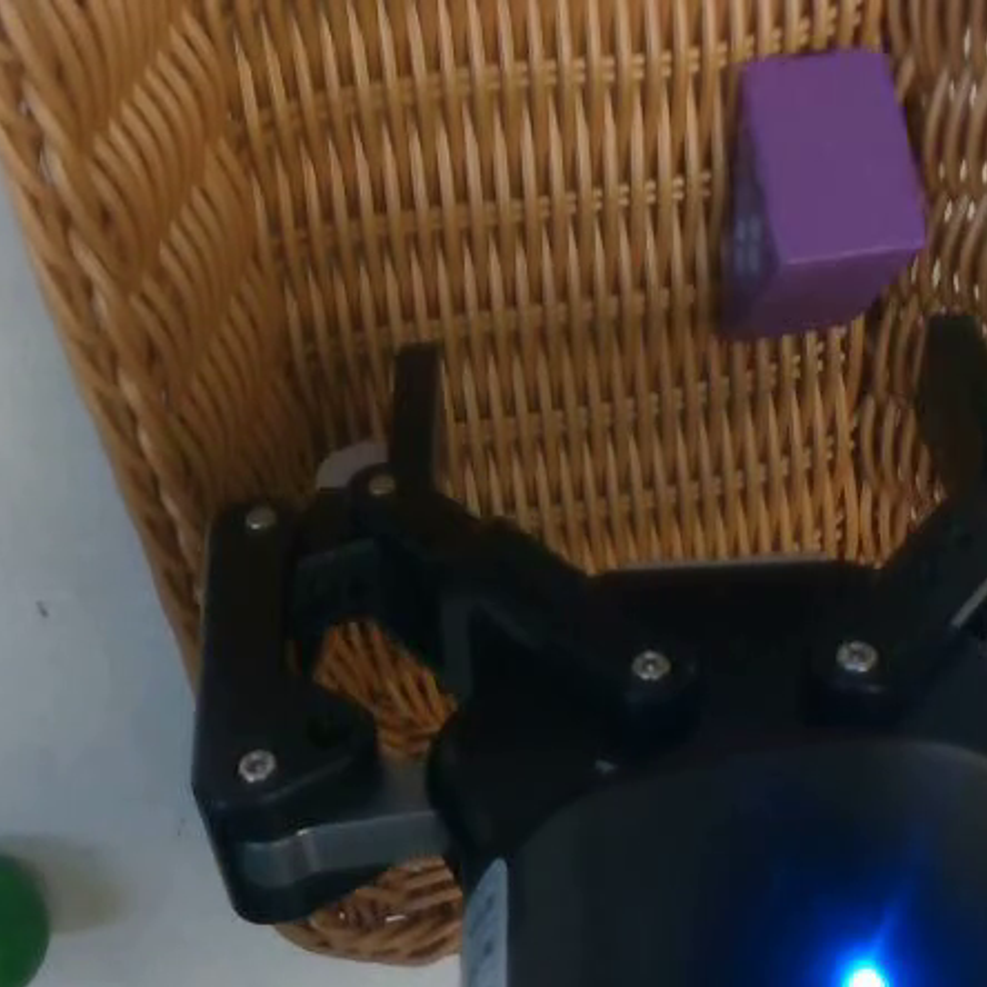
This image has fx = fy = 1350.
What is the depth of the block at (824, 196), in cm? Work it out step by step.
True size ≈ 5.6 cm
Edges: (824, 54), (824, 327)
Size in pixels = 327 - 54 = 273 px
Depth = focal length · true size / size in pixels = 1350 · 5.6 / 273 = 27.7 cm
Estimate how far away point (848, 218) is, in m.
0.260
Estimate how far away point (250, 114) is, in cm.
26.0
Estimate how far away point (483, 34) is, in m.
0.258
